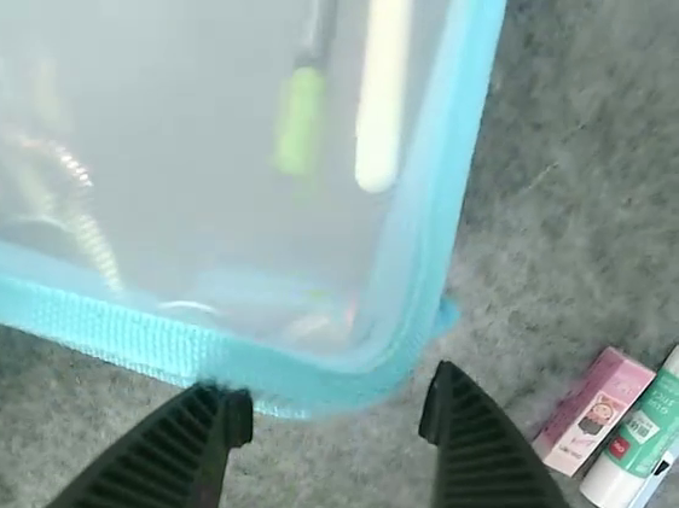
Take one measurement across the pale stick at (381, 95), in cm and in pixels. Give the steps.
Actual span ~ 1.6 cm
Opposite edges: (360, 93), (403, 97)
Span in the image = sqrt((403 - 360)**2 + (97 - 93)**2) = 43 px
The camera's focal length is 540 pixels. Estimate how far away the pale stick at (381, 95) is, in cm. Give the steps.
Depth = focal length * actual span / span in the image = 540 * 1.6 / 43 = 20.1 cm
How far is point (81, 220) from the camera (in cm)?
19.9
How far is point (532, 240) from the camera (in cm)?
23.1
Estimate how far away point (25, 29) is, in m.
0.205
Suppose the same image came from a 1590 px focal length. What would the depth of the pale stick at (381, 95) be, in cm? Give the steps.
Depth = focal length * actual span / span in the image = 1590 * 1.6 / 43 = 59.2 cm
